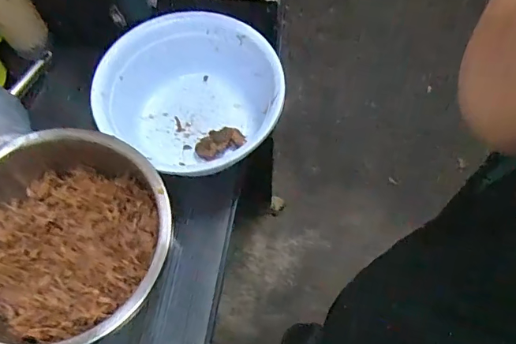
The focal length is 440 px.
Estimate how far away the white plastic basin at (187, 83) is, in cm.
64.5
